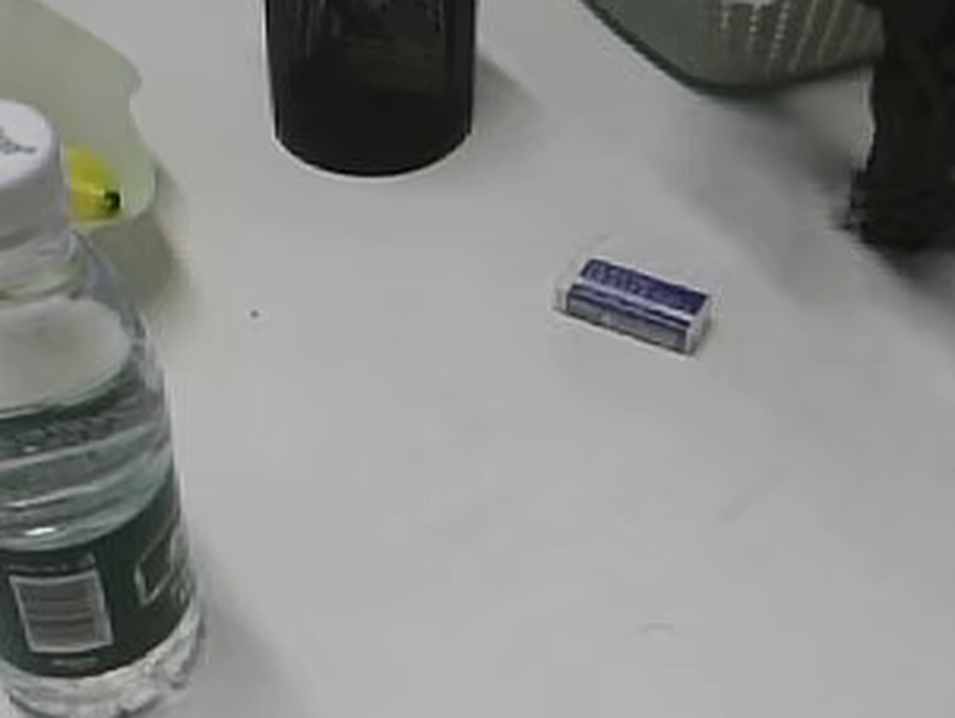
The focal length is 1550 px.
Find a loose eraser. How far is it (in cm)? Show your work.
Pixel: (637, 298)
Opposite edges: (564, 280), (705, 327)
Apparent span = sqrt((705 - 564)^2 + (327 - 280)^2) = 149 px
True span ≈ 4.9 cm
Distance from the camera = focal length * true span / apparent span = 1550 * 4.9 / 149 = 51.0 cm
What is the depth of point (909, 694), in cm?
41.8
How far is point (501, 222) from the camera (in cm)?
55.6
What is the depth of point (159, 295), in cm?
53.5
